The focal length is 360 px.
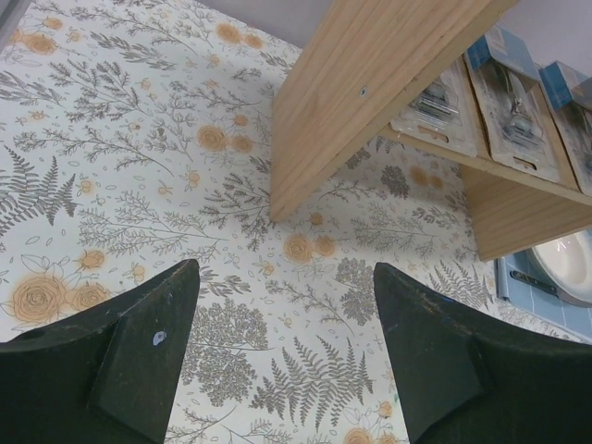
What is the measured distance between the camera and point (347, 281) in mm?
480

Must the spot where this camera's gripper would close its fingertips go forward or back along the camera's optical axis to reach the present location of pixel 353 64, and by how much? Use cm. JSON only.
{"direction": "forward", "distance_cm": 18.0}

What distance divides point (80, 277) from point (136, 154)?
0.502 ft

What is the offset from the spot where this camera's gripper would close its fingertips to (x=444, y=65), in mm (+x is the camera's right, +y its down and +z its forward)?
(103, -122, 85)

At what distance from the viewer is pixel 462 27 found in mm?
212

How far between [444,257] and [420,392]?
0.525 metres

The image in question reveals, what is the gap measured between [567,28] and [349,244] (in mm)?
529

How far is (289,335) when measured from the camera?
41.8 centimetres

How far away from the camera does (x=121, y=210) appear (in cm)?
39.0

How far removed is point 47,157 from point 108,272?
14.0cm

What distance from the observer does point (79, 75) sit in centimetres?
42.7

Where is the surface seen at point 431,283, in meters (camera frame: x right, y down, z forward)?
(0.215, 0.087, 0.544)

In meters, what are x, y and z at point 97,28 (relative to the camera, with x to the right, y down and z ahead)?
(-0.247, -0.254, 0.462)

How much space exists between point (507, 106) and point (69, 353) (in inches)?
17.34

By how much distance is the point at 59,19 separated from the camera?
1.454ft

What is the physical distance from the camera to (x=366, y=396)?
43.1 centimetres

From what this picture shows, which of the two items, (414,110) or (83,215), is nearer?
(414,110)

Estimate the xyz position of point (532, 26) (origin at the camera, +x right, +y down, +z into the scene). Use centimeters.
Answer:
(40.5, -33.1, 59.6)

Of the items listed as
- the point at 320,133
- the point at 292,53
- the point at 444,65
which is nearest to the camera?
the point at 444,65

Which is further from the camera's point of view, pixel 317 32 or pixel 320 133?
pixel 317 32

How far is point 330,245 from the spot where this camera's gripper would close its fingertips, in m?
0.347

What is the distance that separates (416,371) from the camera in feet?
0.330

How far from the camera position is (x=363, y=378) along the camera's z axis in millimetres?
439

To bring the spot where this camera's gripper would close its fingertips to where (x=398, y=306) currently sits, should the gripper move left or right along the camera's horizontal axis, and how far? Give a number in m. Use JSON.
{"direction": "right", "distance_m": 0.037}

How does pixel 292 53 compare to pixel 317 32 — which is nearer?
pixel 317 32

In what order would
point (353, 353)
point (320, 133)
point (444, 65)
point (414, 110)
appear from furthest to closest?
point (353, 353) → point (320, 133) → point (414, 110) → point (444, 65)

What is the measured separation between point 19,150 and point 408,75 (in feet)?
1.247
